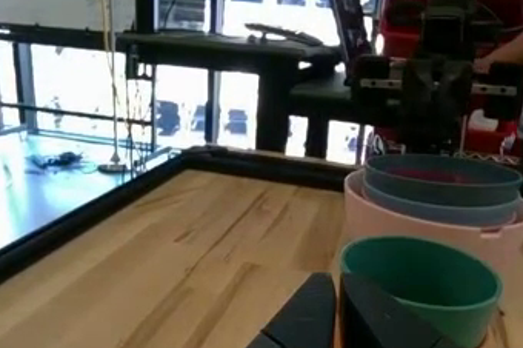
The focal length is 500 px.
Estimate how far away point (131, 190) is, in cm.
64.7
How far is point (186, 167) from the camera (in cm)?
80.4
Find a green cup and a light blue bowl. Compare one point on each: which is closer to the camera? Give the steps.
Green cup: pixel (439, 281), depth ≈ 26.1 cm
Light blue bowl: pixel (483, 217), depth ≈ 42.5 cm
Compare the depths: 26.1 < 42.5
Closer: green cup
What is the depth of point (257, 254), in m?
0.531
